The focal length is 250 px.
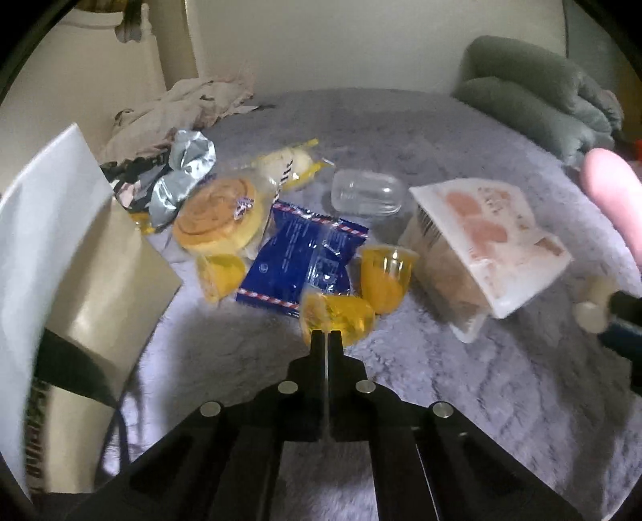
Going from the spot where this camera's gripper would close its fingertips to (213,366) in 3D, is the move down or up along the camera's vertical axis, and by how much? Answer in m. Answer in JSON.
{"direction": "down", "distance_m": 0.029}

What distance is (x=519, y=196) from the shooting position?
0.186 meters

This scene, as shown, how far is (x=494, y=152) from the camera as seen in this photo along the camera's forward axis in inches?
14.00

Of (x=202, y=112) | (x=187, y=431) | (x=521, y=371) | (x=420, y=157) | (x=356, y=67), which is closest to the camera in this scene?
(x=187, y=431)

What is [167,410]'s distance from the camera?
0.125 metres

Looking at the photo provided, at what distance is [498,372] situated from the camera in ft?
0.419

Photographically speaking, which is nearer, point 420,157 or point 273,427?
point 273,427

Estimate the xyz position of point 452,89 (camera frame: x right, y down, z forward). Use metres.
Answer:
(0.564, -0.821, 0.776)

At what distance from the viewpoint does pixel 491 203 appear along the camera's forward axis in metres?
0.156

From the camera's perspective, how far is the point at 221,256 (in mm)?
181

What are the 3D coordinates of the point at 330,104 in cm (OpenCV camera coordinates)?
(1.2, -47.6, 58.7)

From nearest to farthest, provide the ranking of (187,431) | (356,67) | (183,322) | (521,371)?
(187,431)
(521,371)
(183,322)
(356,67)

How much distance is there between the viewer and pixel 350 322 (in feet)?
0.461

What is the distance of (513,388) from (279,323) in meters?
0.172

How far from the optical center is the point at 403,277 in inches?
6.10

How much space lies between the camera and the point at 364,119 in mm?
465

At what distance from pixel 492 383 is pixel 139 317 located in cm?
25.5

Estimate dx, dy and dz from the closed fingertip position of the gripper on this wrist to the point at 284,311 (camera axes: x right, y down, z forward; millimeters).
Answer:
(-28, -9, 33)

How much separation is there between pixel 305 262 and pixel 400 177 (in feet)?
0.610

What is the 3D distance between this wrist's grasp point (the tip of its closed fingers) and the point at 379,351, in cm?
4.2

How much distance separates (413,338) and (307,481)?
0.111 meters

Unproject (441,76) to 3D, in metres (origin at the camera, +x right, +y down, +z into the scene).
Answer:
(0.504, -0.859, 0.743)

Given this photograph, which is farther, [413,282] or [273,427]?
[413,282]

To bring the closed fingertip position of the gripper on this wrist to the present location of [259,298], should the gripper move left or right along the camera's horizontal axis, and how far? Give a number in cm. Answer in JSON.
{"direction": "left", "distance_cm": 4.6}

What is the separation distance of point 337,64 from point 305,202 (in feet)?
3.086

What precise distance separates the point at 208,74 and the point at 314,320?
121.5 cm

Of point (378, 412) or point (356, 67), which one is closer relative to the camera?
point (378, 412)
